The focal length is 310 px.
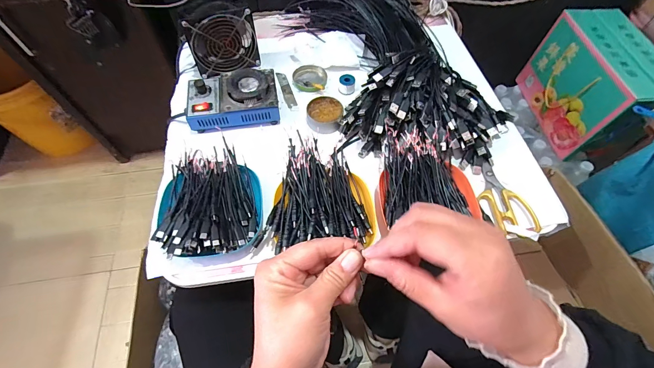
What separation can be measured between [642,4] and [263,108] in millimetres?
1030

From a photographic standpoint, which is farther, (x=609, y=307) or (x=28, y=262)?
(x=28, y=262)

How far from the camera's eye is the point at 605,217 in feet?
2.188

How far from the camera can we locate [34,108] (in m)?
0.962

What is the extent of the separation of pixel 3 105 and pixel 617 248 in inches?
63.83

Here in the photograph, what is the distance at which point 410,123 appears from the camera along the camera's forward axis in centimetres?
49.1

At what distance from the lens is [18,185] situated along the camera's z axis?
1.057 m

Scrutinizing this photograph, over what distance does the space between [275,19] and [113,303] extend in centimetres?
89.1

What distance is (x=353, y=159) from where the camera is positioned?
514 millimetres

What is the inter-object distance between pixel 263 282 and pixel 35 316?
1027 mm

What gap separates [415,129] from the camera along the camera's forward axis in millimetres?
477

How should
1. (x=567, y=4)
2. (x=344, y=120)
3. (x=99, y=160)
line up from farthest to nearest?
(x=99, y=160) > (x=567, y=4) > (x=344, y=120)

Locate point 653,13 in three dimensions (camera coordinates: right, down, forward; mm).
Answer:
(824, -432, 787)

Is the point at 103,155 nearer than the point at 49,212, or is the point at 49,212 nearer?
the point at 49,212

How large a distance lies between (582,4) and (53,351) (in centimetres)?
162.2

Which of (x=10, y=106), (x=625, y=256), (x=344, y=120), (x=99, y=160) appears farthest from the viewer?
(x=99, y=160)

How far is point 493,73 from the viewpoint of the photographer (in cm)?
97.7

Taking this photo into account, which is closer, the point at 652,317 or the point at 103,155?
the point at 652,317

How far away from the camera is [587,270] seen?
68.4 cm

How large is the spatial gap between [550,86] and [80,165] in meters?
1.527

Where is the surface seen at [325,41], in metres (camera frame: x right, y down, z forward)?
(-0.004, -0.285, 0.624)

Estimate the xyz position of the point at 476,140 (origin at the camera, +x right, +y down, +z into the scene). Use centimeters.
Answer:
(24.1, -6.9, 50.1)

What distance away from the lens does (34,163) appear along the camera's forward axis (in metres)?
1.105
